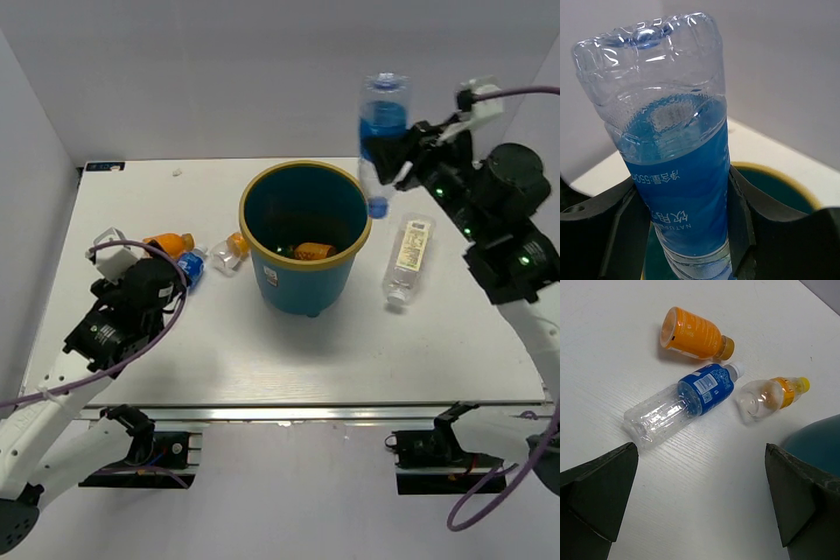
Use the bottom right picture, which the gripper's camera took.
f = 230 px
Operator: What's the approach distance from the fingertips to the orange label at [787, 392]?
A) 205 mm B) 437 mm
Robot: A)
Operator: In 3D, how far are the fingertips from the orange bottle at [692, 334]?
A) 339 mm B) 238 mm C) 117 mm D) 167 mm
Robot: B)
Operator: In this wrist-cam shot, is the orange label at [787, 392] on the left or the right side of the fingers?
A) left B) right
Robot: B)
